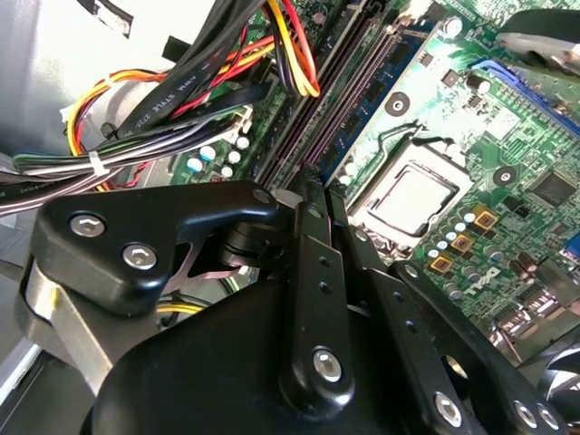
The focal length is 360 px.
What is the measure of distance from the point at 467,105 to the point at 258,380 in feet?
0.537

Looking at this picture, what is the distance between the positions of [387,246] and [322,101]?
94mm

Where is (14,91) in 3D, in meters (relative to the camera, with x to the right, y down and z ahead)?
(-0.143, -0.065, 0.185)

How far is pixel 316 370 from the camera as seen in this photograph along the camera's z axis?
2.43 inches

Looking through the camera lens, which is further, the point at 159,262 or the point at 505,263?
the point at 505,263

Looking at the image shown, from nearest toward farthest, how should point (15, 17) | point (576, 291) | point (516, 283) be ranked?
point (15, 17)
point (576, 291)
point (516, 283)

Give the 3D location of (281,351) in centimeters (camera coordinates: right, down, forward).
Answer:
(-0.1, 2.6, 6.9)

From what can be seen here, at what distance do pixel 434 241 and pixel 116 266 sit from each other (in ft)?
0.609

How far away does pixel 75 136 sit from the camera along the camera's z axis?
17.1 cm

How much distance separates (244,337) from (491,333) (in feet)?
0.802

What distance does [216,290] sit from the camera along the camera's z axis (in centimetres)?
24.5

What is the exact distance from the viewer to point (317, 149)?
17.7 cm

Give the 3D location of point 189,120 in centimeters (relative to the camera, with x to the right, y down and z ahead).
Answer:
(-3.3, -3.2, 12.1)

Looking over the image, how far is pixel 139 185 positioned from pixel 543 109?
0.686ft

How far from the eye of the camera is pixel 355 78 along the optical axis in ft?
0.524

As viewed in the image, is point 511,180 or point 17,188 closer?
point 17,188

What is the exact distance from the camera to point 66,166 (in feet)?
0.373

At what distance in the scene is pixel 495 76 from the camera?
16.3 centimetres

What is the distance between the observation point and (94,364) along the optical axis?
62 mm

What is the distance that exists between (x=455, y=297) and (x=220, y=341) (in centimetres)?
20.4

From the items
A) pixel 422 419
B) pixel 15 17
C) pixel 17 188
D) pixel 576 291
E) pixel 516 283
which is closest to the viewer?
pixel 422 419

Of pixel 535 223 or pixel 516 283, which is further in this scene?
pixel 516 283

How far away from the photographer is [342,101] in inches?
6.49
